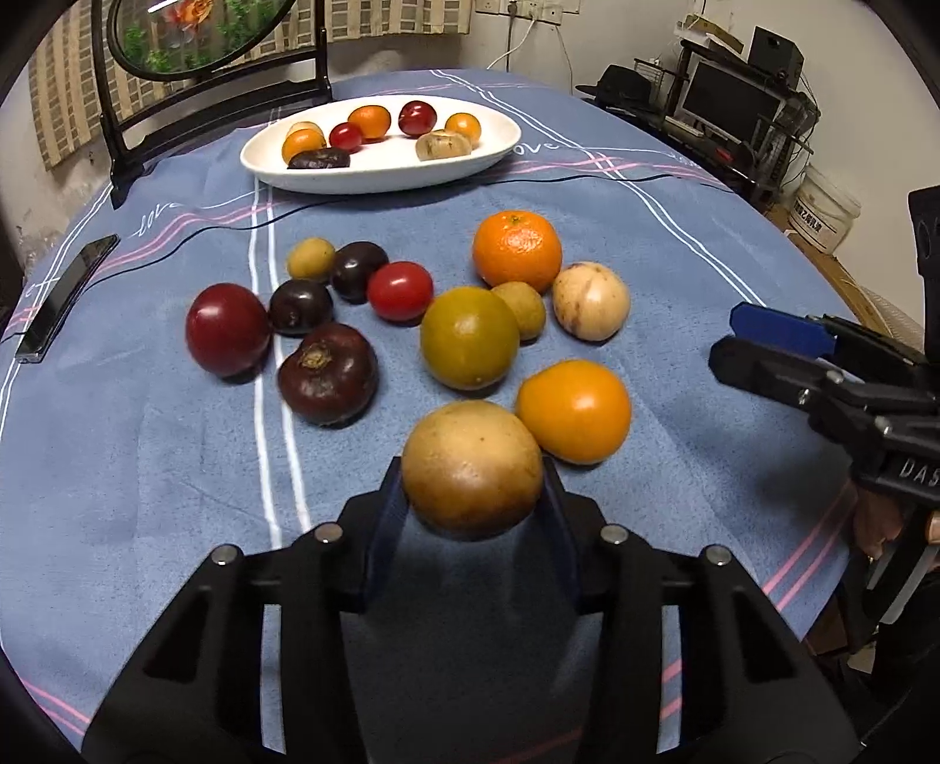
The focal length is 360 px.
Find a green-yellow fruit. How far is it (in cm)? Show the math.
Position in the image: (470, 338)
Edges: (470, 286), (470, 391)
Span in pixels = 391 - 286 = 105 px
Physical span ~ 4.0 cm
Distance = focal length * physical span / span in pixels = 360 * 4.0 / 105 = 13.7 cm
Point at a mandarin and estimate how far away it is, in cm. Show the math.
Position in the image: (517, 250)
Edges: (472, 244), (562, 256)
Span in pixels = sqrt((562 - 472)**2 + (256 - 244)**2) = 91 px
Physical span ~ 4.4 cm
Distance = focal length * physical span / span in pixels = 360 * 4.4 / 91 = 17.4 cm
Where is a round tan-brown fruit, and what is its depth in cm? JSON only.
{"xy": [472, 468], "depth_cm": 9.9}
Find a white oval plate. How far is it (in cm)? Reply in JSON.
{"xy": [382, 177], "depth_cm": 20.1}
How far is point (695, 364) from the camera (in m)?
0.167
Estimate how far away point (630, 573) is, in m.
0.061
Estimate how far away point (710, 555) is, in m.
0.062
